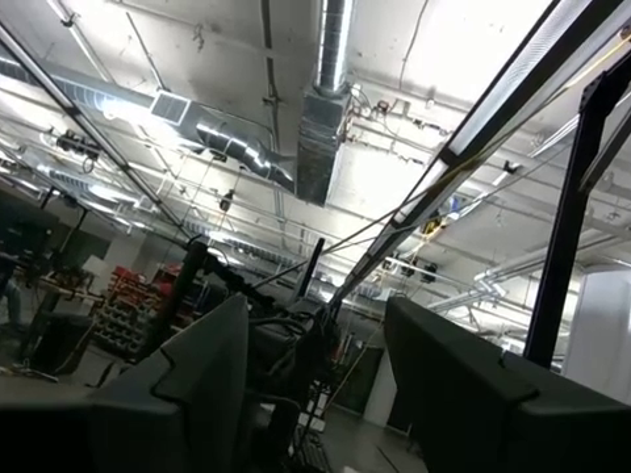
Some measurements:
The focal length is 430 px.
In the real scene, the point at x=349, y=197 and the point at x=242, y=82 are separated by 1.59 m, point to point.
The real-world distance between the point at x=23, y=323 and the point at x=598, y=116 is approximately 4.16 m.
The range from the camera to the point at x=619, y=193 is 2.97 m.
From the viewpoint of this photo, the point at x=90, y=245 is 4.57 m away.
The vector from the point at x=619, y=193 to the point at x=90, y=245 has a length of 4.82 m.
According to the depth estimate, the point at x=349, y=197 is 4.21 m from the camera.
